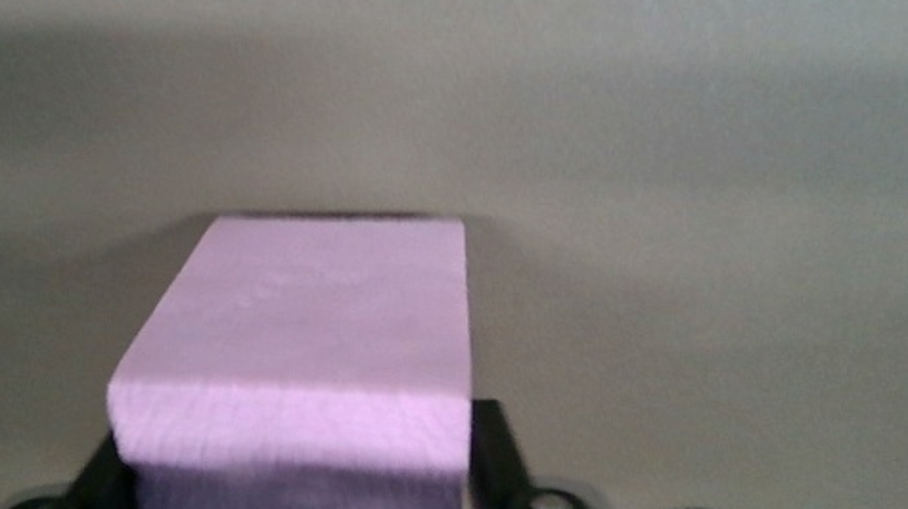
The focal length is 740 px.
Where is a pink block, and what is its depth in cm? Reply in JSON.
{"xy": [290, 395], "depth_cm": 11.6}
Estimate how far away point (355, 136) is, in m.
0.181
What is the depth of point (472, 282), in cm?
19.0
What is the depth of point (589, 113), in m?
0.180
